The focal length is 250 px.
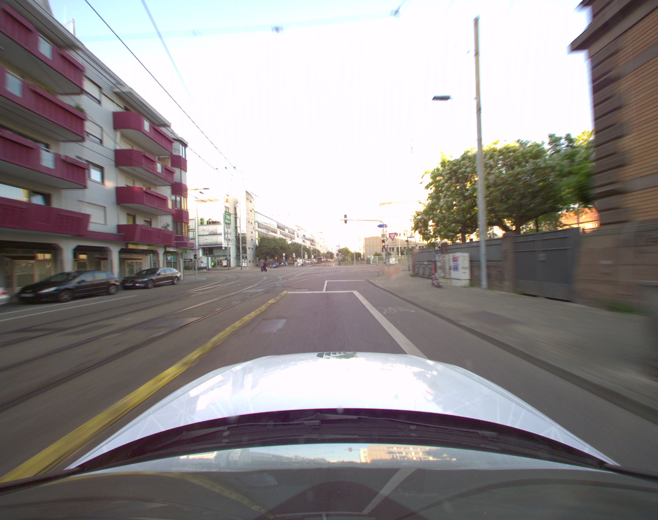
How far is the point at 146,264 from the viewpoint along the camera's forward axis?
26559mm

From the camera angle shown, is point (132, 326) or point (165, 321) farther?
point (165, 321)

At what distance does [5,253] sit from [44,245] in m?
3.73

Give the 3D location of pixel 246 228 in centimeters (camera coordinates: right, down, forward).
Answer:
(-2805, -961, 7955)

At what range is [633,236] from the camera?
15.8ft

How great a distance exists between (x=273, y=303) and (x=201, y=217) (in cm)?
7906

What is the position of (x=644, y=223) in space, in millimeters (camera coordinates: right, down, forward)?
(6013, -667, 4763)

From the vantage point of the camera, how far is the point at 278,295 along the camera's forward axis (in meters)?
11.3

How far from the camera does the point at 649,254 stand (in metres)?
4.56

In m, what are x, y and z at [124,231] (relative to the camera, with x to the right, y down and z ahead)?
(-15.33, -1.99, 18.08)

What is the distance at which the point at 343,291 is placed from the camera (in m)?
12.2

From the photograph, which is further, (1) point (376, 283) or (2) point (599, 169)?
(1) point (376, 283)

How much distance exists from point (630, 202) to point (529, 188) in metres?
5.15

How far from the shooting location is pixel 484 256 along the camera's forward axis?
916 cm

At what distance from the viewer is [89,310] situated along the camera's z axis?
9.52 m

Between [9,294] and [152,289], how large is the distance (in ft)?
28.3

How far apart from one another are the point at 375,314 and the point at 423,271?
9465mm

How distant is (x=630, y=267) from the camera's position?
4863 millimetres

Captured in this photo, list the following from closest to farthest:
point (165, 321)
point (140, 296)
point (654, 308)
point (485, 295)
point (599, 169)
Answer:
point (654, 308) → point (599, 169) → point (165, 321) → point (485, 295) → point (140, 296)

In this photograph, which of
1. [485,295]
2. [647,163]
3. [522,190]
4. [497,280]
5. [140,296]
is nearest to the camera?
[647,163]

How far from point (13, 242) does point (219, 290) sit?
9756mm

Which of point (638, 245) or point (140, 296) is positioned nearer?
point (638, 245)

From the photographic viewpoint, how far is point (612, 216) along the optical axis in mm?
5253
